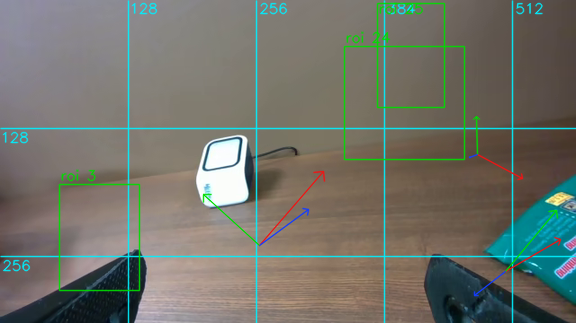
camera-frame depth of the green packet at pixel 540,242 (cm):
27.5
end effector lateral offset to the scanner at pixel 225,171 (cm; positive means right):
-10.7
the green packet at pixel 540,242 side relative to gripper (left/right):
right
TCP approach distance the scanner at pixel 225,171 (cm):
38.5
